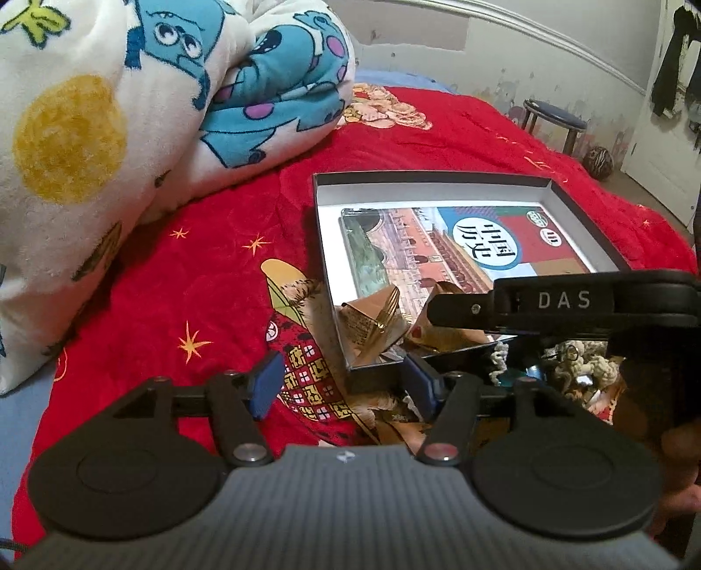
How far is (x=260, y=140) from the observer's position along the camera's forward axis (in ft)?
1.142

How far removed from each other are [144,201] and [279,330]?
0.157m

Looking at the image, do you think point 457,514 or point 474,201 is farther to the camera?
point 474,201

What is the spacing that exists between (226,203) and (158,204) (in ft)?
0.253

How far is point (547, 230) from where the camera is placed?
33.4 centimetres

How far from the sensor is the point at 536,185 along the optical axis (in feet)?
1.203

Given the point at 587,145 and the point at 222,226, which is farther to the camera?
the point at 587,145

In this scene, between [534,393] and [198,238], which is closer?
[534,393]

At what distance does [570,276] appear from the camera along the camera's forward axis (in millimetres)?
93

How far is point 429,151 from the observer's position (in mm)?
456

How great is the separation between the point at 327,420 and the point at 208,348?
9.6 cm

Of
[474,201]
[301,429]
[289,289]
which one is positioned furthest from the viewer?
[474,201]

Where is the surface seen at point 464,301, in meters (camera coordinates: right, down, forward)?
(0.060, 0.011, 0.159)

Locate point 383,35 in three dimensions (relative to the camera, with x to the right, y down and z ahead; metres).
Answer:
(0.138, -0.907, 0.964)

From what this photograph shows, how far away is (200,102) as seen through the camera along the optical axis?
243 mm

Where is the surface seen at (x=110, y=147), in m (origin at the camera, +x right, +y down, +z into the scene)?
(-0.158, -0.088, 0.164)

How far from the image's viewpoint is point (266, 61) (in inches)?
12.57

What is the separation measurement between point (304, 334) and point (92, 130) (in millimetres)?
207

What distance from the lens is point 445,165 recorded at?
43.4 centimetres

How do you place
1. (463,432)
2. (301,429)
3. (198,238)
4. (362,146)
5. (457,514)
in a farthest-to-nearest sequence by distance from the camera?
(362,146) > (198,238) > (301,429) > (463,432) > (457,514)

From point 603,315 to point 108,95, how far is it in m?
0.282

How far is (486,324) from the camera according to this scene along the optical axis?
14.6cm

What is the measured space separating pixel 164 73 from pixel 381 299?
243mm
